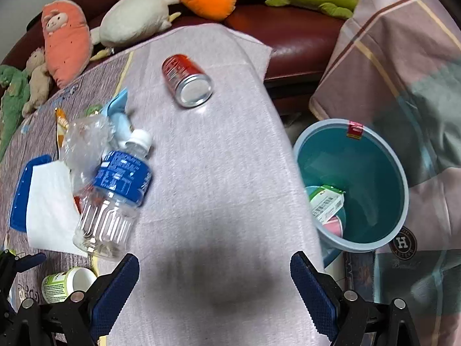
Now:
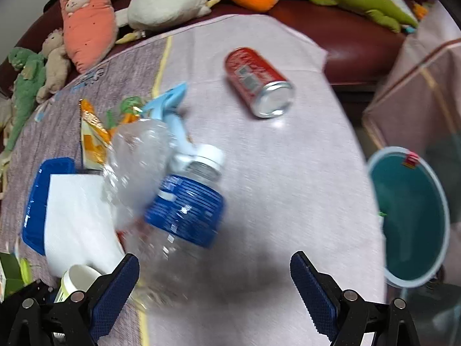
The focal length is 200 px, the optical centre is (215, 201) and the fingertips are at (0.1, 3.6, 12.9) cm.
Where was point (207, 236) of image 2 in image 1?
[132, 191]
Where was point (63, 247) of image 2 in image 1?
[40, 222]
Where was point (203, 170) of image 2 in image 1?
[137, 149]
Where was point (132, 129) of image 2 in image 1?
[84, 121]
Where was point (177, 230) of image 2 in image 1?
[109, 185]
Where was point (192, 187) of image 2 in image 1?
[121, 157]
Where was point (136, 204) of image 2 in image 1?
[86, 173]
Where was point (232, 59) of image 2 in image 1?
[166, 65]
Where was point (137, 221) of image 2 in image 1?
[87, 186]
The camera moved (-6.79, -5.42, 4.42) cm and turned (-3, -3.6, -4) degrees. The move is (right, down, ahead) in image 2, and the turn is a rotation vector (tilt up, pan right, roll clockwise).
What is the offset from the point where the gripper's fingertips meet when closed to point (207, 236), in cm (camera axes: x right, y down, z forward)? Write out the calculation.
Same point in image 1: (132, 191)
Lens distortion: too large to triangulate
Depth ≈ 16.5 cm
Right of the camera = (x − centre x) × depth / focal length = (207 − 215) × 16.5 / 200 = -0.7 cm
Down from the camera = (y − centre y) × depth / focal length = (236 − 201) × 16.5 / 200 = 2.9 cm
Offset = (right, down, depth) − fingertips = (-0.7, 2.9, 16.5) − (0.1, 3.6, 12.9) = (-0.8, -0.7, 3.6) cm
Between the fingers? no
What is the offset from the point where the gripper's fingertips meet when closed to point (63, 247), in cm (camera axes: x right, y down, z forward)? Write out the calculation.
Same point in image 1: (40, 222)
Lens distortion: too large to triangulate
Depth ≈ 18.3 cm
Right of the camera ≈ -18.2 cm
Down from the camera ≈ 5.6 cm
Offset = (right, down, depth) − fingertips = (-18.2, 5.6, 18.3) − (0.1, 3.6, 12.9) = (-18.3, 2.0, 5.4) cm
Between the fingers? no
